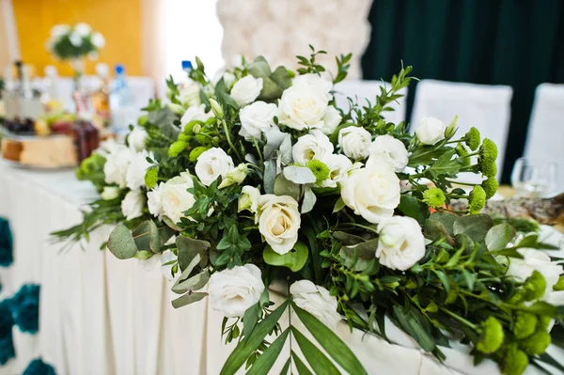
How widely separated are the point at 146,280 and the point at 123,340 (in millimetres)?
207

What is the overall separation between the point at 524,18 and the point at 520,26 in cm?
6

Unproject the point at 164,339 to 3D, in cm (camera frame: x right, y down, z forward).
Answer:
(-25, 32, 85)

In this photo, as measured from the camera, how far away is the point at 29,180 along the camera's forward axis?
3.95 ft

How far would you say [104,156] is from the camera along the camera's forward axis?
1.08 metres

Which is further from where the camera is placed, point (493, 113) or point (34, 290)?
point (493, 113)

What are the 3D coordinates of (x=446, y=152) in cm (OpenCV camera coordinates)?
(24, -5, 58)

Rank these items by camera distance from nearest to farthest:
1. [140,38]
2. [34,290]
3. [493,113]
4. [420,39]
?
1. [34,290]
2. [493,113]
3. [420,39]
4. [140,38]

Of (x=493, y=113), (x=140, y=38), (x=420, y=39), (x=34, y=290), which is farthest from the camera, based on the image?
(x=140, y=38)

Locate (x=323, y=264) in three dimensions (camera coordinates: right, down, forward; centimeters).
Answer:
(6, 10, 54)

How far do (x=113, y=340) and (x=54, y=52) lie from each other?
5728mm

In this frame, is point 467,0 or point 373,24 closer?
point 467,0

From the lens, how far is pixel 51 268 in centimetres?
111

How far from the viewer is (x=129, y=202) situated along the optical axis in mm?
774

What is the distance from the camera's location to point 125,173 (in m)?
0.82

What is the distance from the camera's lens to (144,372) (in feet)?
2.88

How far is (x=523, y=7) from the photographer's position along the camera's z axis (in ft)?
8.87

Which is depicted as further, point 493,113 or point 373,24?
point 373,24

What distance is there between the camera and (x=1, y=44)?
6719mm

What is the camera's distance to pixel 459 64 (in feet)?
9.82

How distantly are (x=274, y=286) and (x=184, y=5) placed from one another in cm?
555

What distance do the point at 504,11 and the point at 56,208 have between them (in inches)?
116

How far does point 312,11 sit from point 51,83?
270 centimetres
